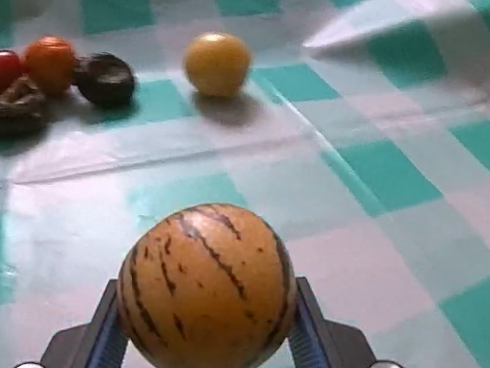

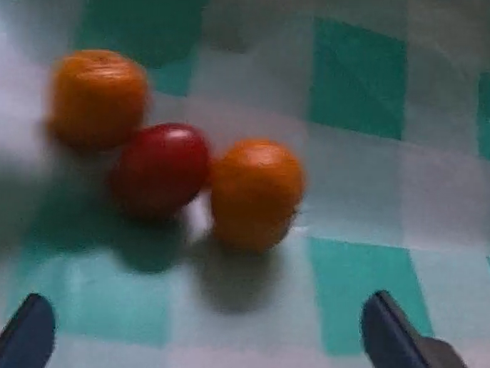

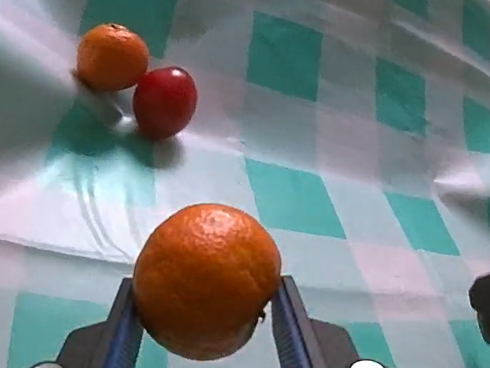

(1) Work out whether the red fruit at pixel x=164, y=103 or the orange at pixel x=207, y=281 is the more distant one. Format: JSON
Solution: {"value": "red fruit"}
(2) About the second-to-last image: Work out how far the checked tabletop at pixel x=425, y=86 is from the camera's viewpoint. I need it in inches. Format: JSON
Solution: {"value_in": 8.7}
